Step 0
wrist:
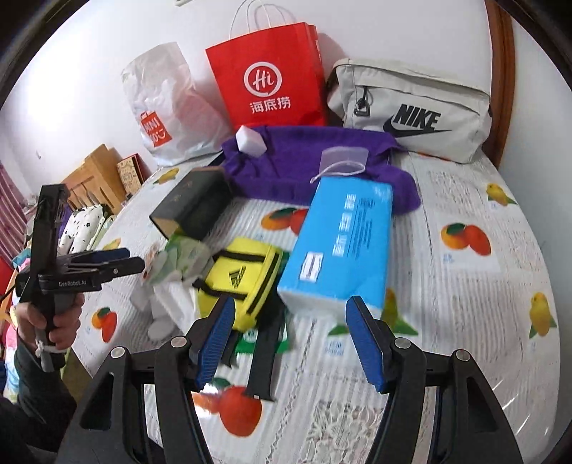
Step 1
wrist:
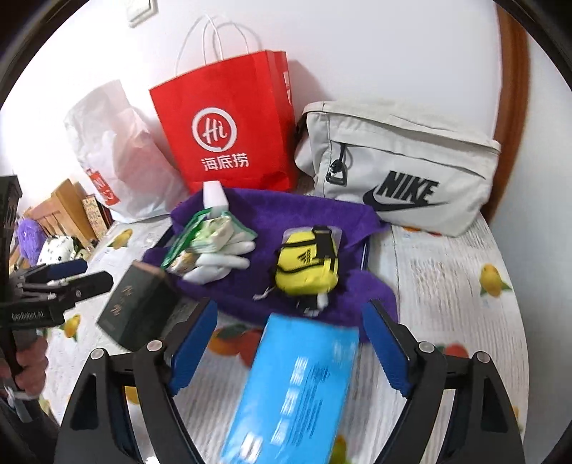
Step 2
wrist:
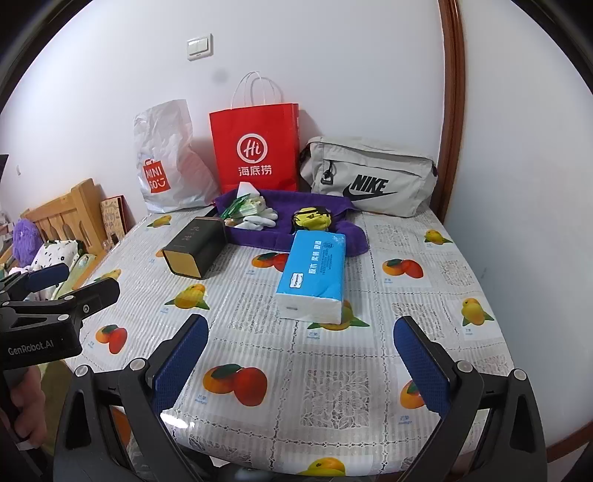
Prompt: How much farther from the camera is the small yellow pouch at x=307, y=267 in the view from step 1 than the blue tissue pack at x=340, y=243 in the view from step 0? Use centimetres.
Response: 6

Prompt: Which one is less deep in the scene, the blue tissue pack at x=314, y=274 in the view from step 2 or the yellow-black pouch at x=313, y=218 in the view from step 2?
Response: blue tissue pack

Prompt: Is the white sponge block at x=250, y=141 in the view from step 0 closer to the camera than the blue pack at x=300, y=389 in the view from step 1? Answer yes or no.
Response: no

